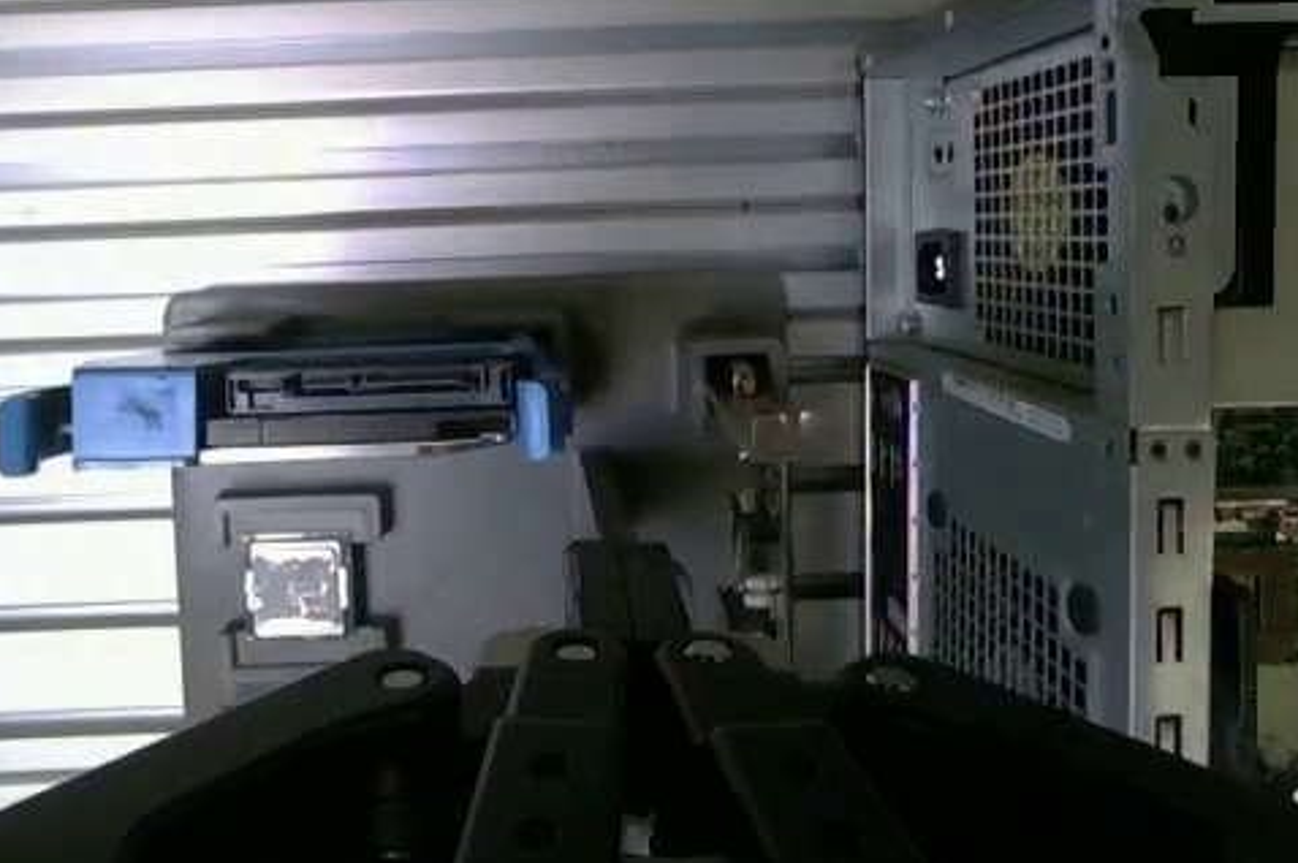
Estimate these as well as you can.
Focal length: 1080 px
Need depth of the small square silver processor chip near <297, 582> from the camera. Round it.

Roughly 36cm.

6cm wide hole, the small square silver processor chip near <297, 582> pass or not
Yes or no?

Yes

